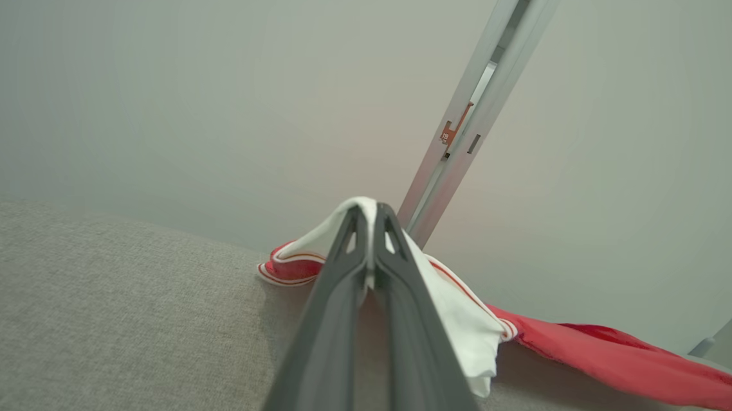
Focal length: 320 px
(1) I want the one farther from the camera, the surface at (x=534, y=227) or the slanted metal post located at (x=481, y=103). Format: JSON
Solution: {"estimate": "surface at (x=534, y=227)"}
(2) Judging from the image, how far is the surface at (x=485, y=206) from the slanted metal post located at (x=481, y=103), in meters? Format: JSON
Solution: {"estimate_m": 0.190}
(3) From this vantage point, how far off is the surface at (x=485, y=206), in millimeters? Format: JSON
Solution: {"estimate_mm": 588}
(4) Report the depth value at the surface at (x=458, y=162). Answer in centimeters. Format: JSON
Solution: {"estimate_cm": 54.9}
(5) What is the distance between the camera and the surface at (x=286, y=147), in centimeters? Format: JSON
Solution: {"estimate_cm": 51.5}
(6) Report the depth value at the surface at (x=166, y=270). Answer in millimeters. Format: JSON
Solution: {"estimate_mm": 217}
